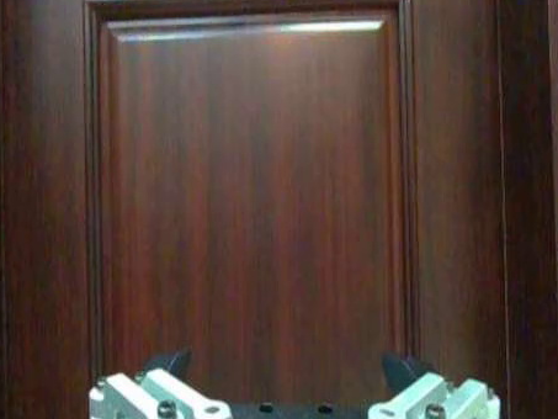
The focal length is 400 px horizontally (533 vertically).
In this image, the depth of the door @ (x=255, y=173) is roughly 21.9 inches.
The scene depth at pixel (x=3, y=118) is 21.1 inches.
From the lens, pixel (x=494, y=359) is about 21.3 inches away.
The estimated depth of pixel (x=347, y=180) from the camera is 22.0 inches.
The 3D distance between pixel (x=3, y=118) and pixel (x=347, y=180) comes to 18.7 inches.
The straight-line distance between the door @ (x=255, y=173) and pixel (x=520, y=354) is 15.0 inches.
